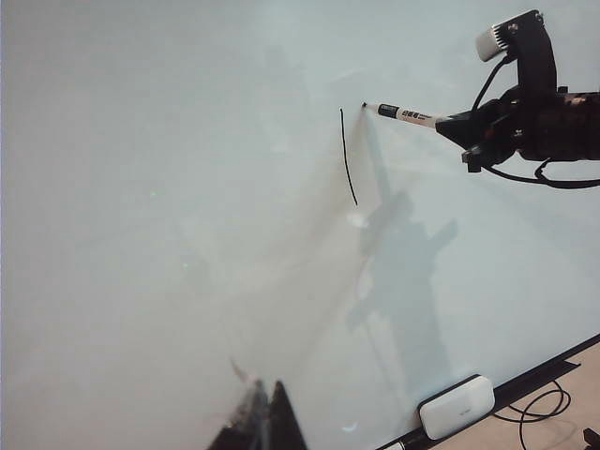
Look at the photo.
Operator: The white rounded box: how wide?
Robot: 0.066 metres
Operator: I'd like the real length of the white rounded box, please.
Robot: 0.135 metres
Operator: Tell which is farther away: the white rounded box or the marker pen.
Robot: The white rounded box
